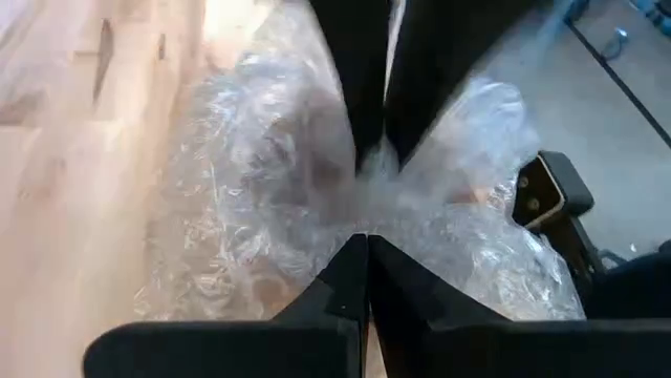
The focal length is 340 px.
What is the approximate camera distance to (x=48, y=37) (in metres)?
0.222

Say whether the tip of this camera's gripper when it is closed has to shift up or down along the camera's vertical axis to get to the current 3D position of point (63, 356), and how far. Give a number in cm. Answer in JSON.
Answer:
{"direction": "down", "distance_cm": 4.9}

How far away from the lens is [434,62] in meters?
0.090

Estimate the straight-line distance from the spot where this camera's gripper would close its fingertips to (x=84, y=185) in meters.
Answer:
0.168

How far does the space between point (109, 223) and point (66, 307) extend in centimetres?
4.3

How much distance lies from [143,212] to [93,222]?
0.025m

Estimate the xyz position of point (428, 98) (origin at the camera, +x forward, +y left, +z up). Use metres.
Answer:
(0.100, -0.026, 0.028)

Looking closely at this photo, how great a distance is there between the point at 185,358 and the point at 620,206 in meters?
1.769

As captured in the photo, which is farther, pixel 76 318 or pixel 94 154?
pixel 94 154

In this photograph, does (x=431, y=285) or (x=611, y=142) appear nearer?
(x=431, y=285)

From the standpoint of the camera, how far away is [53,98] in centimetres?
20.3

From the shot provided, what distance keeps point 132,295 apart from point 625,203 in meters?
1.766

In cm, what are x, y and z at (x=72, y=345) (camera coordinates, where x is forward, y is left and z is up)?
(14.2, 11.3, -6.5)

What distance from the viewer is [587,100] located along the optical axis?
5.655ft

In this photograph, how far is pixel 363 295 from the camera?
2.70 inches

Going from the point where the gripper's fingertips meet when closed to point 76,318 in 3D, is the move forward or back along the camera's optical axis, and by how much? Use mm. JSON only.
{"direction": "forward", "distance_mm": 39}

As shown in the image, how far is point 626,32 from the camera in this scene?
2.151 metres

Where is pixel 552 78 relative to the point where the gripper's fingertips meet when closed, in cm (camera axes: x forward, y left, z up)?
(165.8, -111.3, 61.7)

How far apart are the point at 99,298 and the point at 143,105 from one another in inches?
4.66

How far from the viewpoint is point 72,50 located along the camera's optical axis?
0.222 meters

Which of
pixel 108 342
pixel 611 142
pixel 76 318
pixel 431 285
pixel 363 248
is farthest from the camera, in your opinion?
pixel 611 142

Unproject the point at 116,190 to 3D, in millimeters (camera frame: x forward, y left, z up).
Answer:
(184, 121, 1)

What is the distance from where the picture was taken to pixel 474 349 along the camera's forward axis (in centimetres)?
4.0

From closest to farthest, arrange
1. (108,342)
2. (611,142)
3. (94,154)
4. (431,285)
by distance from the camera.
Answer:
(108,342) < (431,285) < (94,154) < (611,142)

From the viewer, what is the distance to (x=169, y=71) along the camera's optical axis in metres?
0.227

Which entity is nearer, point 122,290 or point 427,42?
point 427,42

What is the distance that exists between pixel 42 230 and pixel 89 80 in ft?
0.339
